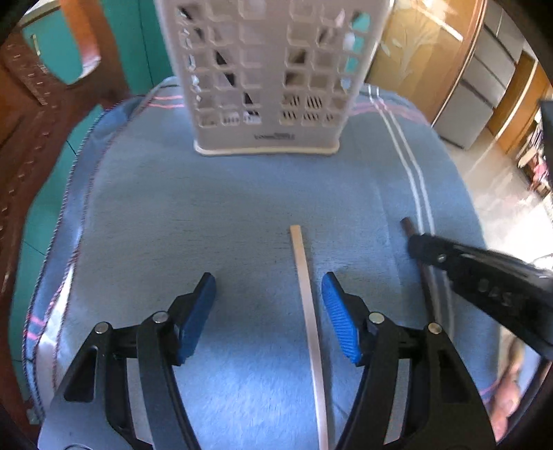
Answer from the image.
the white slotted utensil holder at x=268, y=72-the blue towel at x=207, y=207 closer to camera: the white slotted utensil holder
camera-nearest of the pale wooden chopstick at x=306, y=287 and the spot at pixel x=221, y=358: the spot at pixel x=221, y=358
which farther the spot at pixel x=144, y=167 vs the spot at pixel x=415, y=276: the spot at pixel x=144, y=167
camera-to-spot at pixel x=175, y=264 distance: 120 mm
